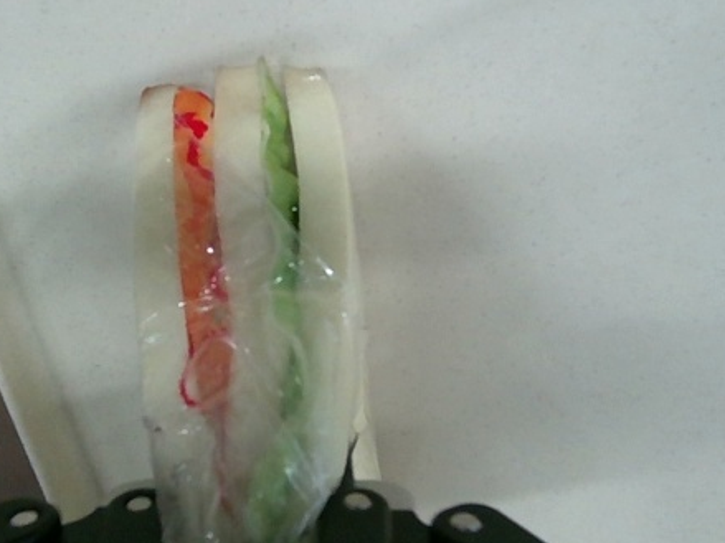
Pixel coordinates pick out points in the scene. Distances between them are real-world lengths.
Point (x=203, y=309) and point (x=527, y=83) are 9.9 centimeters apart.
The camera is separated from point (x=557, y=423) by 19.6 centimeters.
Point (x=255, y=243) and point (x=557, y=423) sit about 11.4 centimeters from each other.
